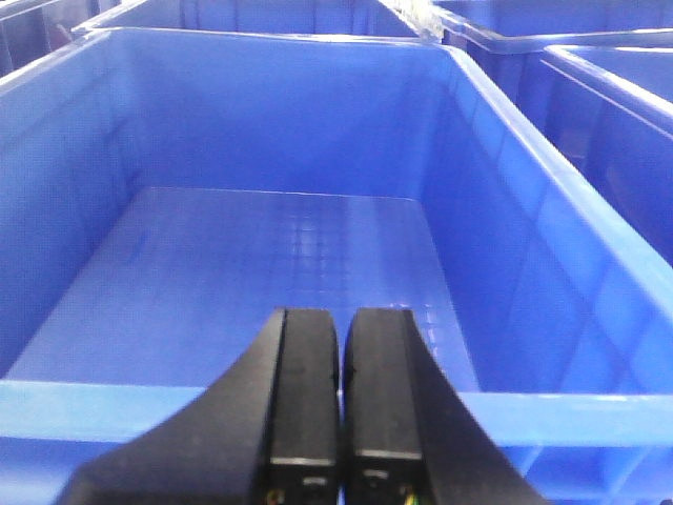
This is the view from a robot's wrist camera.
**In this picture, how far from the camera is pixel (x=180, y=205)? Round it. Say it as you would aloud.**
Fifty-one centimetres.

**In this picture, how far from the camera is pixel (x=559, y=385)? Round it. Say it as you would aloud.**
Twenty-three centimetres.

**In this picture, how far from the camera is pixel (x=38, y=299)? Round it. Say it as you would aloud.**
Thirty-six centimetres.

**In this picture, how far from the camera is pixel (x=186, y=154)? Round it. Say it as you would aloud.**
Fifty-one centimetres.

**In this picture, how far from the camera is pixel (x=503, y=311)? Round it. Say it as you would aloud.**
Thirty-one centimetres.

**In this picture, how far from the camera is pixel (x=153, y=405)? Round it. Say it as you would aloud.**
Fourteen centimetres.

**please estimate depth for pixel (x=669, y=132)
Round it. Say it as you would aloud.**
Thirty-six centimetres.

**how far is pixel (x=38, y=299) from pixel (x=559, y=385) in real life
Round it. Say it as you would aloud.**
Thirty-three centimetres.

